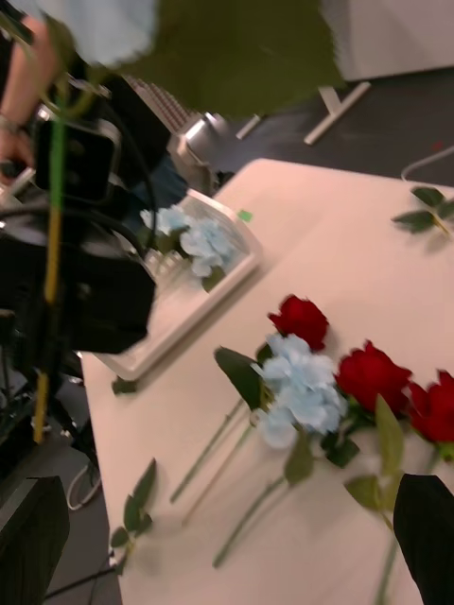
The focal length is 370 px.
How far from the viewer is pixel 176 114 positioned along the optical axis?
13.176 feet

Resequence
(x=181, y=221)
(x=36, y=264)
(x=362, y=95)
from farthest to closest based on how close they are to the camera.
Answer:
(x=362, y=95) > (x=181, y=221) > (x=36, y=264)

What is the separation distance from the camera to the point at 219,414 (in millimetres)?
557

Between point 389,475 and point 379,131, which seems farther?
point 379,131

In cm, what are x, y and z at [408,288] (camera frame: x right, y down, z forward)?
(24.8, -2.0, 49.4)

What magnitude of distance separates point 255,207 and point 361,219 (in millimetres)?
309

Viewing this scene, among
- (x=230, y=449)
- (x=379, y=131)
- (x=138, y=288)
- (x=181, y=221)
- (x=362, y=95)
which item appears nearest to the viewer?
(x=138, y=288)

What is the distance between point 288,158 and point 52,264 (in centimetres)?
266.7

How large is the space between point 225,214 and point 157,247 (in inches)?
7.94

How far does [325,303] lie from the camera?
1.852ft

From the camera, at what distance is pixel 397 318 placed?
47.6cm

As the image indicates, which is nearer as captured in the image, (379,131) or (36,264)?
(36,264)

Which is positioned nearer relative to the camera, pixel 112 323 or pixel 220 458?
pixel 112 323

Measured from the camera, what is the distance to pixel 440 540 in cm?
7.8

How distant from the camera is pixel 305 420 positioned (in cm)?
36.6

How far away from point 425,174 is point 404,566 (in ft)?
5.858

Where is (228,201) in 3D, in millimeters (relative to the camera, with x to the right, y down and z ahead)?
(16, -274, 997)

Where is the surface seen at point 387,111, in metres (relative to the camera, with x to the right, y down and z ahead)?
(0.984, -1.152, 2.196)

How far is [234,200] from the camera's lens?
0.977 metres

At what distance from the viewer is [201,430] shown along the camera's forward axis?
55.9 cm

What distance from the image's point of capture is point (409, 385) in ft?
1.171

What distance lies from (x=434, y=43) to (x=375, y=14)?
38.5 cm

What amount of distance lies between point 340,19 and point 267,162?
2023mm
